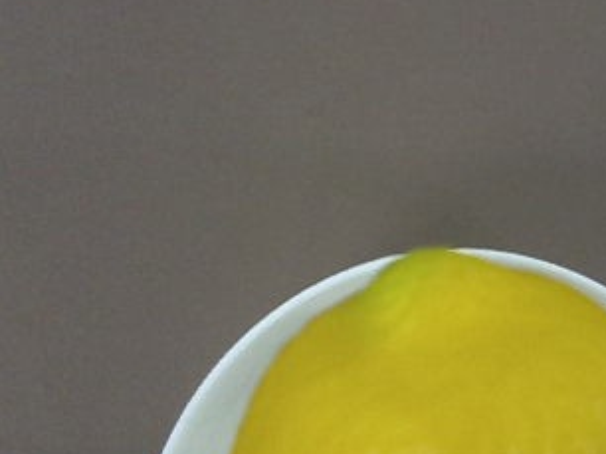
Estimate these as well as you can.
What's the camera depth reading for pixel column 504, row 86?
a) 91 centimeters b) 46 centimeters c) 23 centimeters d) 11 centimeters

c

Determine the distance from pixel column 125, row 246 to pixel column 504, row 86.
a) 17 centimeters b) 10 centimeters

b

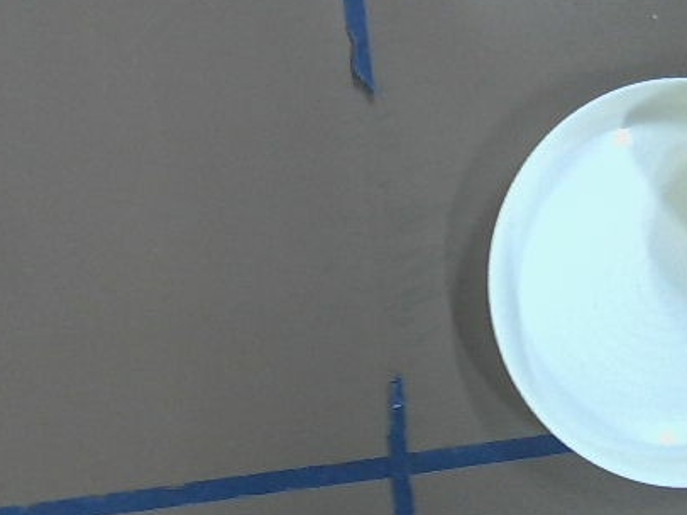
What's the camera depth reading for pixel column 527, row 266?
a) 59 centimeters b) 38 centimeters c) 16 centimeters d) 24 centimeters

b

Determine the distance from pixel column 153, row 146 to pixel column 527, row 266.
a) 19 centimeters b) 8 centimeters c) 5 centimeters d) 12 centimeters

a

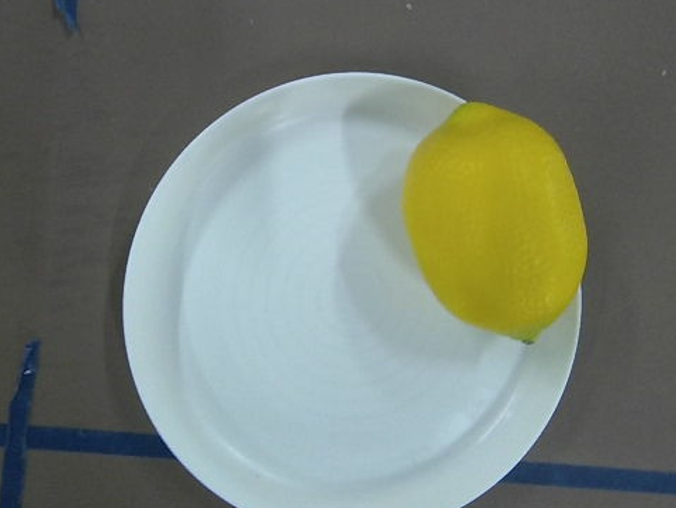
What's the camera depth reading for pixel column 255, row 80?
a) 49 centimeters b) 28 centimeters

b

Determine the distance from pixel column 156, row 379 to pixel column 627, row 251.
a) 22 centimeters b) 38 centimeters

a

